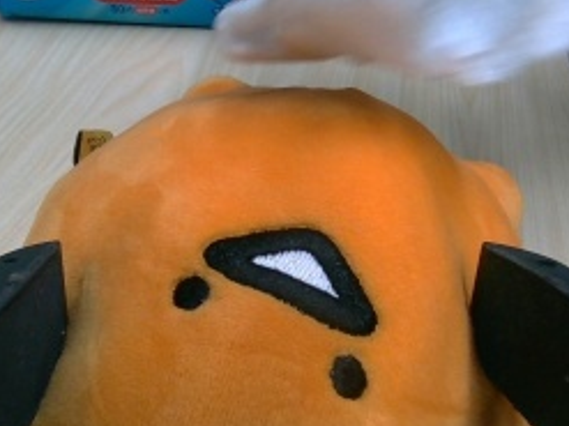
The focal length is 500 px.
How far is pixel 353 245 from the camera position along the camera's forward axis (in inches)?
3.59

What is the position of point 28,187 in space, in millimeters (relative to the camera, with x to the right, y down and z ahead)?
(-116, -12, 214)

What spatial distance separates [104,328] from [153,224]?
21 mm

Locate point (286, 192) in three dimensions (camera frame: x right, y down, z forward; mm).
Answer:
(0, -4, 95)

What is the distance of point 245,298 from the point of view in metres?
0.087

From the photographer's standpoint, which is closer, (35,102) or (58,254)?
(58,254)

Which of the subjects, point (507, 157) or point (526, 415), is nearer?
point (526, 415)

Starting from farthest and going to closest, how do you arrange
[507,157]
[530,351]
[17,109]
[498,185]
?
1. [507,157]
2. [17,109]
3. [498,185]
4. [530,351]

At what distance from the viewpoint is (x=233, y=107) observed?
0.110m

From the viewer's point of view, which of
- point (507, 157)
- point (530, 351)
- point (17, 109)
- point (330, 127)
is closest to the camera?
point (530, 351)

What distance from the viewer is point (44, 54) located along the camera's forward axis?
28.7 centimetres

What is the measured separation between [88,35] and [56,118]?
0.279 feet

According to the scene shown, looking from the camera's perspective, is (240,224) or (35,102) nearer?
(240,224)

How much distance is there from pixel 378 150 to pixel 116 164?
5.5 cm

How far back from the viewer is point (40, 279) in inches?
3.07

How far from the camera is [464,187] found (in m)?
0.120

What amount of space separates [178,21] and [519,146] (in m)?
0.212

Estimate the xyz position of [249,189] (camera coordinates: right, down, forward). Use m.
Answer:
(-0.007, -0.004, 0.095)

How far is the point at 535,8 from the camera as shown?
0.361 feet

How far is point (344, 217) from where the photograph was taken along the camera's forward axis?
0.093m

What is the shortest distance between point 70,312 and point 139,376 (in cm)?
2.1

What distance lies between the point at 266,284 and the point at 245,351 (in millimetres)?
12

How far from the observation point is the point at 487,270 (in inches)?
3.73
